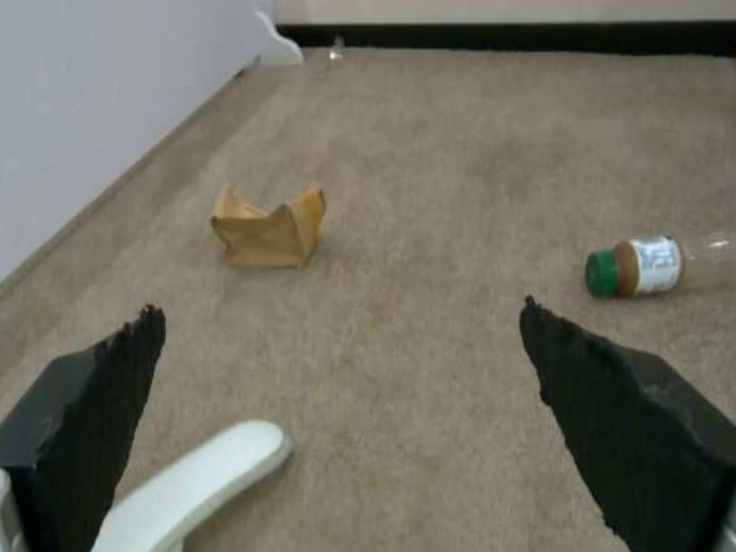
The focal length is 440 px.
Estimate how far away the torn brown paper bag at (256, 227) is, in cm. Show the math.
Actual size: about 16.0 cm
Edges: (213, 228), (321, 226)
Size in pixels = sqrt((321 - 213)^2 + (228 - 226)^2) = 108 px
Depth = focal length * actual size / size in pixels = 440 * 16.0 / 108 = 65.2 cm
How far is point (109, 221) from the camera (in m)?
0.836
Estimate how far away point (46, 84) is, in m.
0.732
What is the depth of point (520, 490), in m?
0.418
